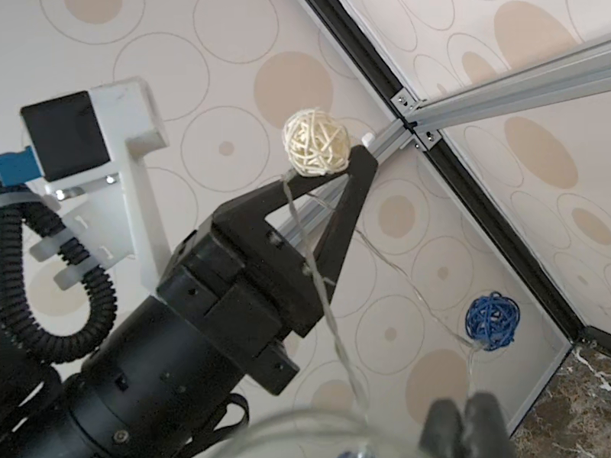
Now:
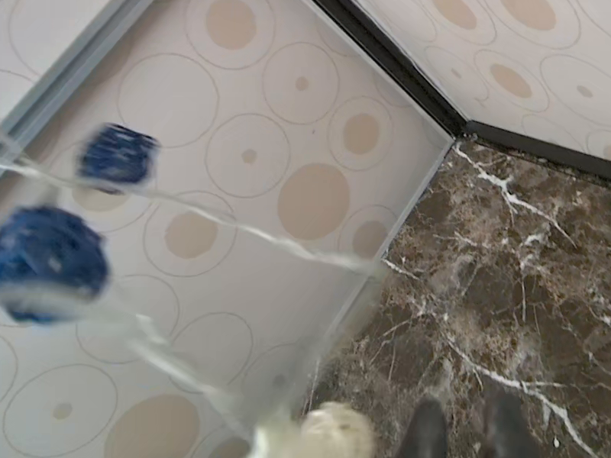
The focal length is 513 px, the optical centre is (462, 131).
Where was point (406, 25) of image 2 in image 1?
[542, 232]
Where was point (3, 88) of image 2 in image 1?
hidden
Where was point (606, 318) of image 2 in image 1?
out of view
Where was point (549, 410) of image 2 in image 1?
out of view
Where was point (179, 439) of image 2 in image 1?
out of view
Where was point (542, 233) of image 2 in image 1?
out of view
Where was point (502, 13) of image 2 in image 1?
out of view
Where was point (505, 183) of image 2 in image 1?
out of view
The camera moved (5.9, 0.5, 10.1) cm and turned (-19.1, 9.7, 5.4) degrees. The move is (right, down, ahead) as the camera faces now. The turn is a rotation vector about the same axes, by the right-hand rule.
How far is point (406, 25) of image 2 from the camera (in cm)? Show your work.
Match in image 1: (542, 232)
Lens distortion: small, but non-square pixels can throw off triangulation
Depth ≈ 65.1 cm
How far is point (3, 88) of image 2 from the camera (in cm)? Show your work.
Match in image 1: hidden, so can't triangulate
Depth ≈ 51.6 cm
